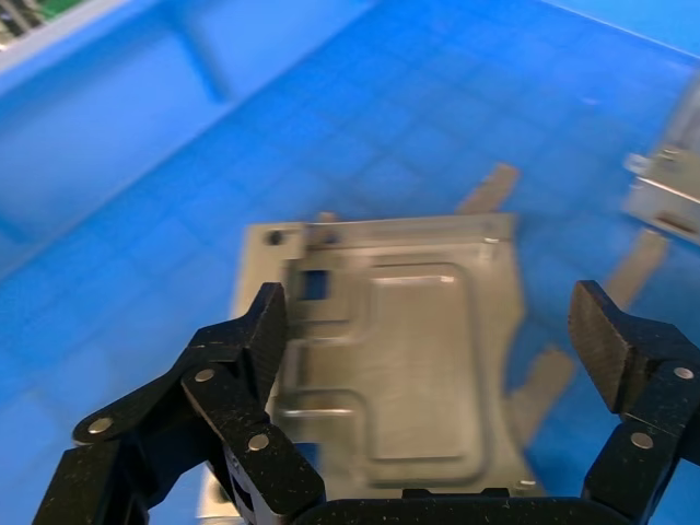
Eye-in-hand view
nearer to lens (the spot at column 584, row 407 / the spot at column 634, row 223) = the spot at column 584, row 407
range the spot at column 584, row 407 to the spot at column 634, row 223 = 93 mm
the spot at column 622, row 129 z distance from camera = 239 mm
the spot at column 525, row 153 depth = 240 mm
